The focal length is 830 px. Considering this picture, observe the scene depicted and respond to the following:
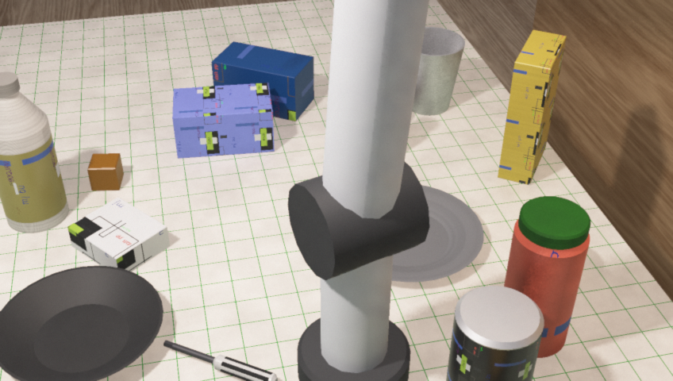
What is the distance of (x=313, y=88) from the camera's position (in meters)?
1.175

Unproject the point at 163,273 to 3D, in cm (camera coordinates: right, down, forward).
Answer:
(-18.5, 8.9, 89.3)

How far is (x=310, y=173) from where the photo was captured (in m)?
1.043

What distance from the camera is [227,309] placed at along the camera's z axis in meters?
0.851

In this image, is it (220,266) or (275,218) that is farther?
(275,218)

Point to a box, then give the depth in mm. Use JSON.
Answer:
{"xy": [271, 70], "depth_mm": 1115}

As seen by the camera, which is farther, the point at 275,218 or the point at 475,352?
the point at 275,218

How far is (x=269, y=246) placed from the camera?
93.0 cm

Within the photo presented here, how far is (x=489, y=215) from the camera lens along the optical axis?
977mm

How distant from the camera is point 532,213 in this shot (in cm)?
73.4

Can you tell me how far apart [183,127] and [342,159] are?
48.5cm

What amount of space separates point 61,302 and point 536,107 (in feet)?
1.850

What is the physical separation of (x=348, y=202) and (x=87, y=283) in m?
0.365

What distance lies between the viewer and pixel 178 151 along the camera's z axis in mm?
1060

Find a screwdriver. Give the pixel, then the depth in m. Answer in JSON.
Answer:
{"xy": [227, 364], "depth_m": 0.772}

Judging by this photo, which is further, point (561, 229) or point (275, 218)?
point (275, 218)

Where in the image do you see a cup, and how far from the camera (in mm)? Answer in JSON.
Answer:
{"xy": [437, 71], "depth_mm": 1103}

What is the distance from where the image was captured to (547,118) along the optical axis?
1022mm

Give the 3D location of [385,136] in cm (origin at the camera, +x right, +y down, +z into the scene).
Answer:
(3.4, -3.7, 58.0)

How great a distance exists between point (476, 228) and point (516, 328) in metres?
0.264

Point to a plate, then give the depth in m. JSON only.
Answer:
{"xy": [78, 325], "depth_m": 0.826}
